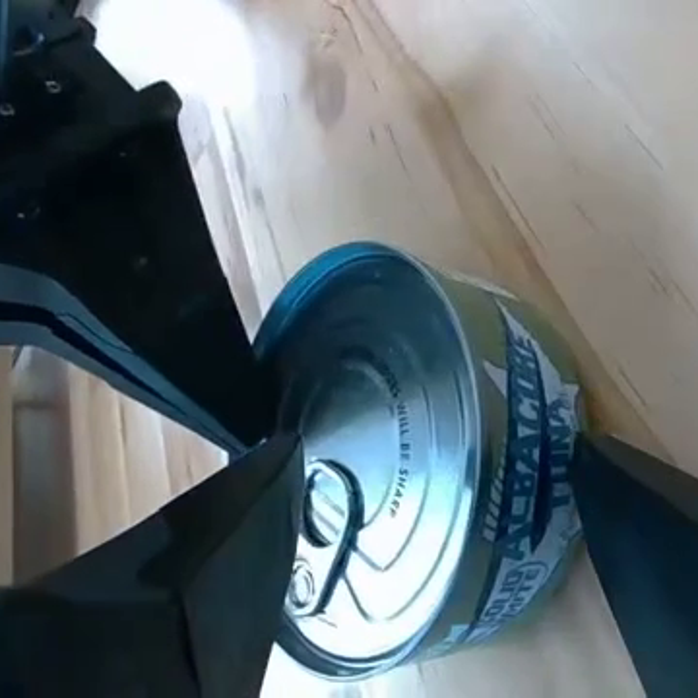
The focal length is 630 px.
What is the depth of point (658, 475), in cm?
8.6
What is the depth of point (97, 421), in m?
0.337
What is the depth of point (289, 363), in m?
0.148
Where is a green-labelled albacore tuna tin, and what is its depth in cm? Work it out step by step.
Location: (419, 361)
Edges: (410, 256), (441, 653)
Size in the image = sqrt((441 - 410)^2 + (653 - 256)^2) = 398 px
True size ≈ 7.0 cm
Depth = focal length * true size / size in the image = 630 * 7.0 / 398 = 11.1 cm
